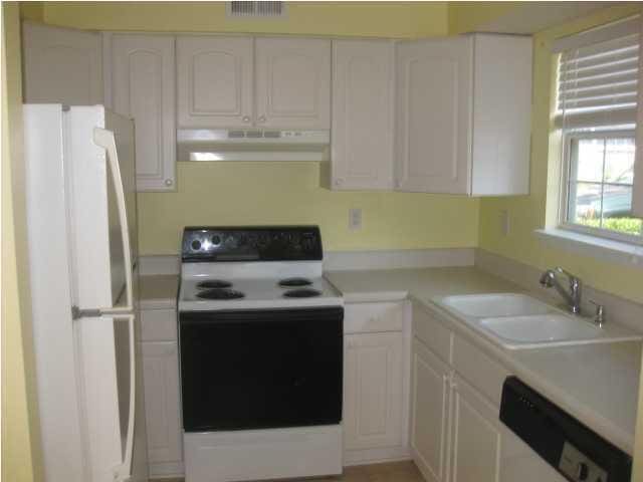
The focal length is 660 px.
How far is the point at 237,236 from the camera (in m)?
3.40

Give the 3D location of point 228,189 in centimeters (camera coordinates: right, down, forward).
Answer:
(-50, -28, 354)

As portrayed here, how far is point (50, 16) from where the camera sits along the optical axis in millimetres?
3248

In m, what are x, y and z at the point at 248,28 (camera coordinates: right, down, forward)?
(-0.37, -1.09, 3.36)

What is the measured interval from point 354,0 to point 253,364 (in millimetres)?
1920

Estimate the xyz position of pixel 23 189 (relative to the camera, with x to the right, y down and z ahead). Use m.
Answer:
(-0.80, -0.14, 1.77)

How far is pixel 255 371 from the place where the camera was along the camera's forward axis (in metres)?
2.95

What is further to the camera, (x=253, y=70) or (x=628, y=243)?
(x=253, y=70)

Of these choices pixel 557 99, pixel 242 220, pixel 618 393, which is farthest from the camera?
pixel 242 220

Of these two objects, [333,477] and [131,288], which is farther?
[333,477]

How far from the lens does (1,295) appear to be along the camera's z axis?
62.7 inches

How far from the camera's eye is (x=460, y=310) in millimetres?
2816

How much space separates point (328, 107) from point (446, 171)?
2.19 feet

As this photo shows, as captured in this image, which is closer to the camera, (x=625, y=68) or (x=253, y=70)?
(x=625, y=68)

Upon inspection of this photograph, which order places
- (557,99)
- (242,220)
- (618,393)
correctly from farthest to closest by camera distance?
1. (242,220)
2. (557,99)
3. (618,393)

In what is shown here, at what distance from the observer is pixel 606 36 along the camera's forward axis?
2543 mm

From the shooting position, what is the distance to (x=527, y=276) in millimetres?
3166

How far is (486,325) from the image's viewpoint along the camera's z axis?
8.19ft

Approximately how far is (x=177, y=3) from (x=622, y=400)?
8.96ft

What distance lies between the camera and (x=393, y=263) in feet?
12.2

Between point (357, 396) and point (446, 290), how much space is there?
665mm

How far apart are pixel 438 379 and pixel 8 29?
2053 millimetres

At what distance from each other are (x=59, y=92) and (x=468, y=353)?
2.16 meters
